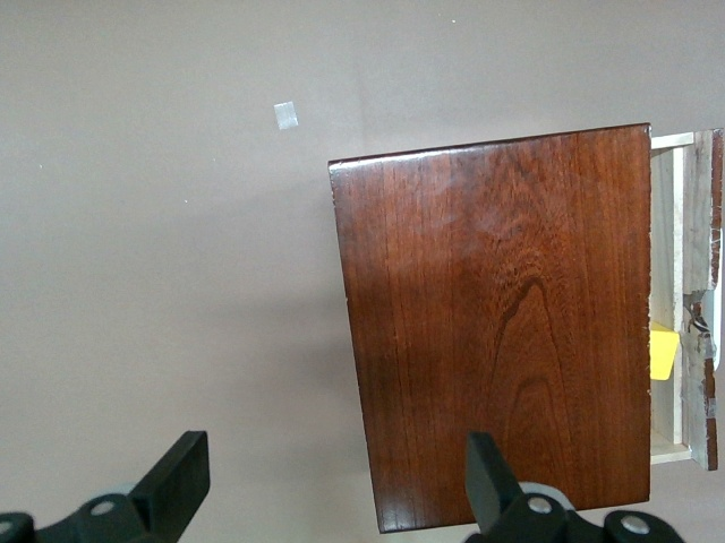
1. Relative to pixel (x=461, y=346), how far back does pixel (x=216, y=335) sit?
20.9 centimetres
2. From this vantage point, how far off is pixel (x=508, y=429)?
39.1 centimetres
3. Estimate the camera's range to pixel (x=667, y=361).
42.1 centimetres
4. How far from the camera would you say pixel (x=133, y=266) is?
56.6 centimetres
5. Which of pixel (x=483, y=212) or pixel (x=54, y=86) is the shorter distance from the camera?
pixel (x=483, y=212)
